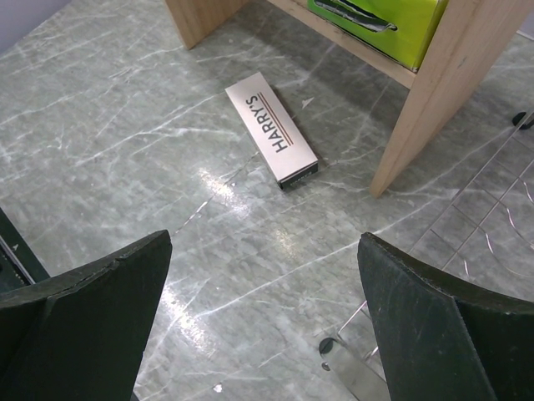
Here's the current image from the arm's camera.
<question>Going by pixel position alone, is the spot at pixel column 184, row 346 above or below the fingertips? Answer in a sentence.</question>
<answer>In the photo, the spot at pixel column 184, row 346 is below the fingertips.</answer>
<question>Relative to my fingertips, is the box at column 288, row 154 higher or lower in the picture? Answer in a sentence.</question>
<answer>The box at column 288, row 154 is higher in the picture.</answer>
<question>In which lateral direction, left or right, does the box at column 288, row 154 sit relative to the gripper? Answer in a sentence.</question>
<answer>Pretty sure it's right.</answer>
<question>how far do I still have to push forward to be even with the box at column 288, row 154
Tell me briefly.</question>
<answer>About 226 mm, forward only.</answer>
